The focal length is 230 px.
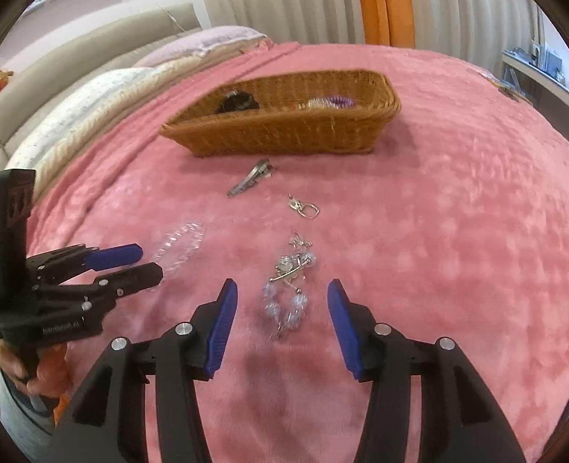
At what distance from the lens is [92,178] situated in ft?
1.086

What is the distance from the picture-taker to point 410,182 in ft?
0.597

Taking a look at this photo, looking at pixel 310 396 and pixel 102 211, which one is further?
pixel 102 211

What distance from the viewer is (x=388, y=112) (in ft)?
0.523

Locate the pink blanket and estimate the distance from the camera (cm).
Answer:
[451,212], 15.3 cm

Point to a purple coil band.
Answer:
(338, 100)

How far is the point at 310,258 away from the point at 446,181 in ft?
0.503

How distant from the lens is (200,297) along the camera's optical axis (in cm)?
15.0

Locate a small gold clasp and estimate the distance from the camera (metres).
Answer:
[303,209], 0.185 metres

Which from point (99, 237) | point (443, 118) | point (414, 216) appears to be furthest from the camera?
point (443, 118)

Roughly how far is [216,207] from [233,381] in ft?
0.500

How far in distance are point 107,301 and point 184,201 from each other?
0.470ft

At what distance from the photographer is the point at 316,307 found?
0.434ft

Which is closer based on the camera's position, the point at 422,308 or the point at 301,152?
the point at 422,308

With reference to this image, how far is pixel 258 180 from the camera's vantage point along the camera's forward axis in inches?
8.76

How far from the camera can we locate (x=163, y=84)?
1.833ft

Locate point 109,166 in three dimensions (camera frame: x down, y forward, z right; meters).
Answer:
(-0.127, 0.337, -0.344)

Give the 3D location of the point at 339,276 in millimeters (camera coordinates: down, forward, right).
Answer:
(29, 143, 35)

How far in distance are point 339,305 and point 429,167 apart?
18.2 centimetres

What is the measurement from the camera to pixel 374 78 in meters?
0.252

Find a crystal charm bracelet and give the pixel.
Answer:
[288,286]
